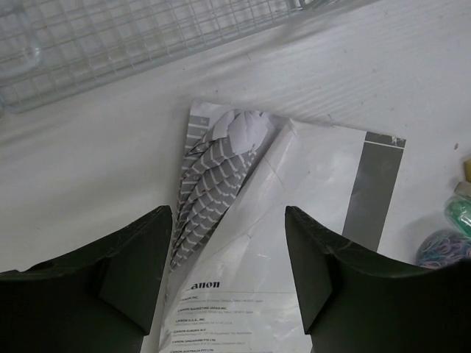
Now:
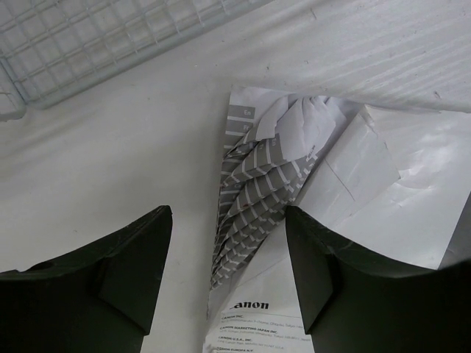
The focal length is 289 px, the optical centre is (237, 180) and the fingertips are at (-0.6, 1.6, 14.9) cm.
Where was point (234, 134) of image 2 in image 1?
[193, 137]
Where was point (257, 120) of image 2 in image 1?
[212, 127]
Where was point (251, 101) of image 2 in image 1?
[206, 113]
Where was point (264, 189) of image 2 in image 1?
[218, 176]
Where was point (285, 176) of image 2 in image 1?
[234, 165]
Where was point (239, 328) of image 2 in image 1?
[194, 309]
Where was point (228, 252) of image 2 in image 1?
[188, 234]
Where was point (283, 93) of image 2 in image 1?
[230, 108]
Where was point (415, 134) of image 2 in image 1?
[319, 141]
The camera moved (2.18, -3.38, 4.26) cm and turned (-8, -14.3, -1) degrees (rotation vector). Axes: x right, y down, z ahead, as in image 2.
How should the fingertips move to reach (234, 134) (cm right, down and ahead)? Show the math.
Same point in image 1: (193, 137)
Lens distortion: small
Corrected for the turn = (193, 137) rotated by (8, 14.3, 1) degrees = (267, 95)
Disparity in y = 95 - 134 = -39 px
Pixels from centre = 95 - 180 = -85 px
Depth = (focal length * move down - pixels from centre * move ahead) / disparity = (289 * (-3.38) - (-85) * 4.26) / (-39) = (-976.82 - (-362.1)) / (-39) = -614.72 / (-39) = 15.8 cm
Right of the camera = (x - centre x) * depth / focal length = (234 - 237) * 15.8 / 289 = -0.2 cm
Down from the camera = (y - centre y) * depth / focal length = (134 - 180) * 15.8 / 289 = -2.5 cm
From the fingertips = (right, down, depth) - fingertips = (-0.2, -2.5, 15.8) - (-0.6, 1.6, 14.9) = (0.4, -4.1, 0.9) cm
Between the fingers? no
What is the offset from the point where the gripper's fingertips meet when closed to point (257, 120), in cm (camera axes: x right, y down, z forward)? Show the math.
Same point in image 1: (212, 127)
Lens distortion: small
Corrected for the turn = (212, 127) rotated by (8, 14.3, 1) degrees = (286, 83)
Disparity in y = 83 - 120 = -37 px
Pixels from centre = 83 - 180 = -97 px
Depth = (focal length * move down - pixels from centre * move ahead) / disparity = (289 * (-3.38) - (-97) * 4.26) / (-37) = (-976.82 - (-413.22)) / (-37) = -563.6 / (-37) = 15.2 cm
Right of the camera = (x - centre x) * depth / focal length = (257 - 237) * 15.2 / 289 = 1.1 cm
Down from the camera = (y - centre y) * depth / focal length = (120 - 180) * 15.2 / 289 = -3.2 cm
From the fingertips = (right, down, depth) - fingertips = (1.1, -3.2, 15.2) - (-0.6, 1.6, 14.9) = (1.7, -4.8, 0.3) cm
Between the fingers? no
